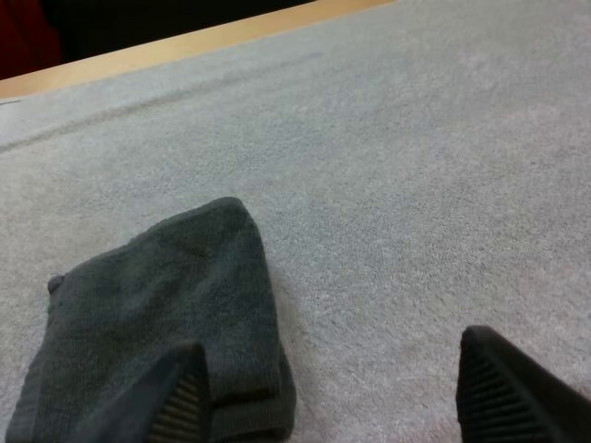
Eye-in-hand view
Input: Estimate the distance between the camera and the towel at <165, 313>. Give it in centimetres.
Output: 30.3 cm
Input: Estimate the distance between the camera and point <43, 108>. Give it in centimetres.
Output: 52.8 cm
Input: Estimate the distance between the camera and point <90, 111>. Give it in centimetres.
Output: 51.9 cm
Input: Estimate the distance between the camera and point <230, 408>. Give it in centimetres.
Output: 28.3 cm
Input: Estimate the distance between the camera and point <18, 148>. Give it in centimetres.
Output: 48.8 cm
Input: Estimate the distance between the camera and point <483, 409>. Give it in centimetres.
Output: 9.6 cm
